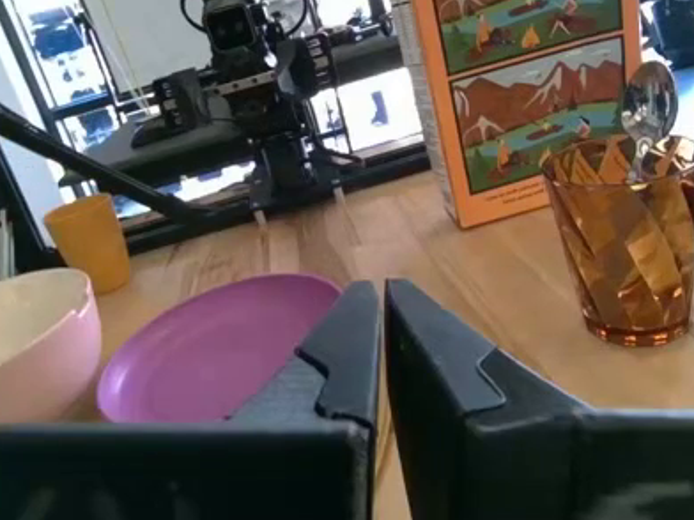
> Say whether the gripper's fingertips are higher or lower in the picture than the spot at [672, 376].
higher
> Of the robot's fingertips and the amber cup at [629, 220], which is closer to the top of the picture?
the amber cup at [629, 220]
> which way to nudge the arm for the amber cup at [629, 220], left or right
right
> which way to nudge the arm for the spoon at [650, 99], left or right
right
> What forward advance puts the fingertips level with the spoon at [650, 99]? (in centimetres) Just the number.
25
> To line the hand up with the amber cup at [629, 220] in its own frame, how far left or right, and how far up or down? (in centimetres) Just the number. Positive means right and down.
[16, 6]
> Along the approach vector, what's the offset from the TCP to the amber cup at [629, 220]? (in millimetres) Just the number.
196
